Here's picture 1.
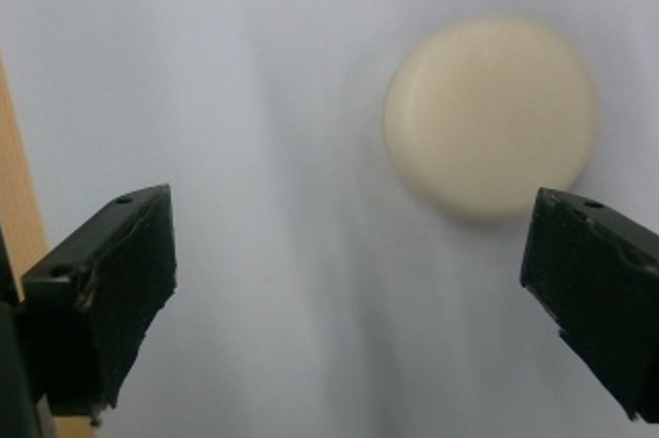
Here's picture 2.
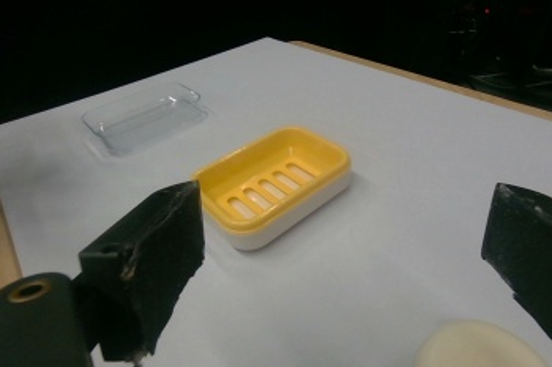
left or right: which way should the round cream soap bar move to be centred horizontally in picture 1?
left
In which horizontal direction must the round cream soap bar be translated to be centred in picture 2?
left
